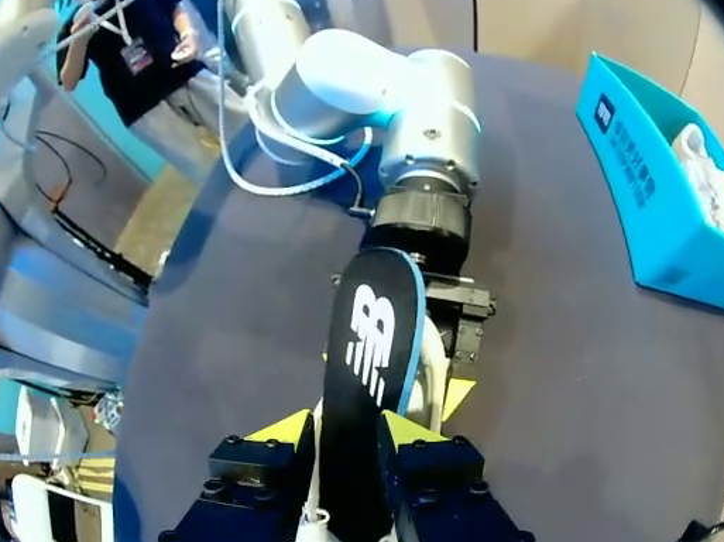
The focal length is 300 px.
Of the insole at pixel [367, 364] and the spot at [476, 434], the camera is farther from the spot at [476, 434].
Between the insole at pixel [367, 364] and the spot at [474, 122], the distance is 25.6 centimetres.
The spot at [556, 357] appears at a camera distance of 23.5 centimetres.
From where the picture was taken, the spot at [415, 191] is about 18.1 centimetres away.
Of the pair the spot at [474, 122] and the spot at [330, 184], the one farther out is the spot at [330, 184].
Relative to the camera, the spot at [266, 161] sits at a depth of 43.4 centimetres.
